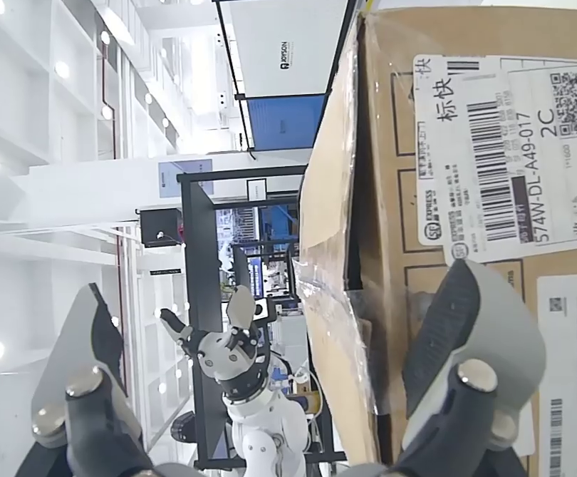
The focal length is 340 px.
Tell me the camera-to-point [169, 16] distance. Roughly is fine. The distance from the camera to point [169, 16] is 537cm.
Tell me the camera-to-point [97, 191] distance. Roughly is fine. The distance from the camera to point [97, 191] is 393cm.
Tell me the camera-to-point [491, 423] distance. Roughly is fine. The distance from the camera to point [491, 423] is 7cm.
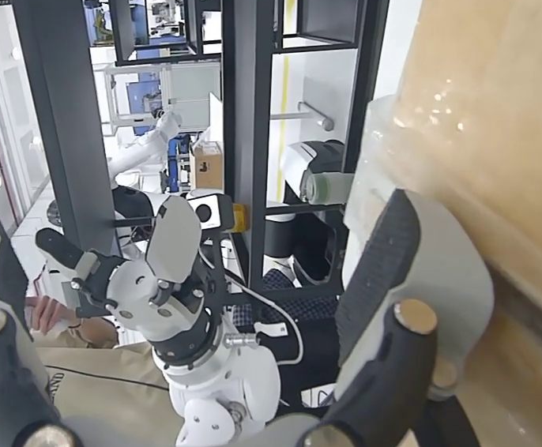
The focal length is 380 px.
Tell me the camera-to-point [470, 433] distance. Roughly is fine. The distance from the camera to point [470, 433] is 9cm.
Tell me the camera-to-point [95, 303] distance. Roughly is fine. The distance from the camera to point [95, 303] is 29cm.
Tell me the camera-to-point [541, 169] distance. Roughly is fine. The distance from the camera to point [541, 169] is 9cm.
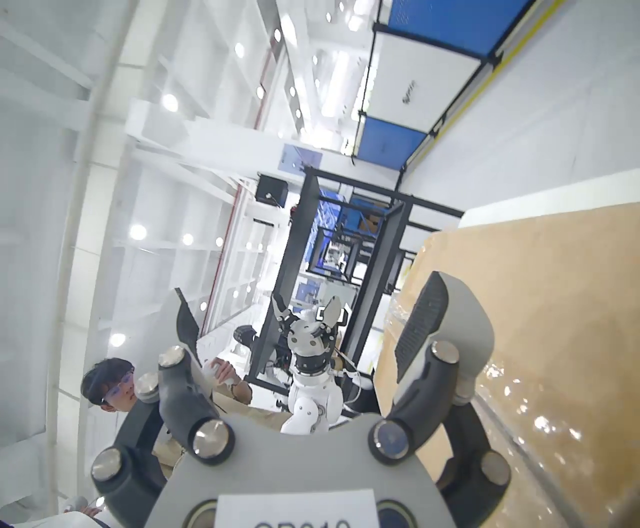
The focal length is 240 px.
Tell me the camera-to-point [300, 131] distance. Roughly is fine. The distance from the camera to point [300, 131] is 518cm.
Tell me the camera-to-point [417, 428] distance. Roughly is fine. The distance from the camera to point [417, 428] is 6cm.
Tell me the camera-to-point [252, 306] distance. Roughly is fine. The distance from the camera to point [252, 306] is 576cm.
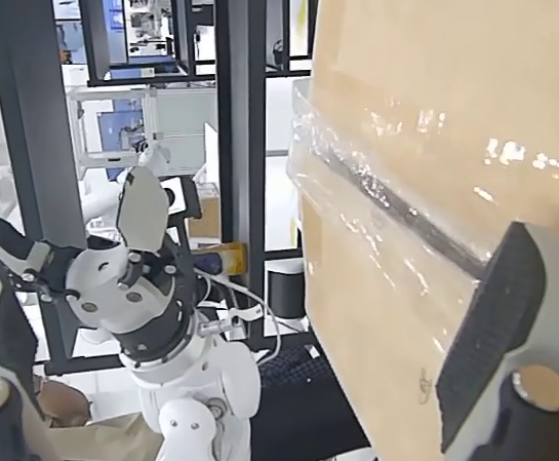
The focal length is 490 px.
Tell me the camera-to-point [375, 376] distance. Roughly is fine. The distance from the camera to point [375, 376] is 21cm.
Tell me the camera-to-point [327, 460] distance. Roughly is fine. The distance from the camera to point [327, 460] is 96cm.
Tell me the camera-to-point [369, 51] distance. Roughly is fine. The distance from the camera to point [369, 51] is 19cm.
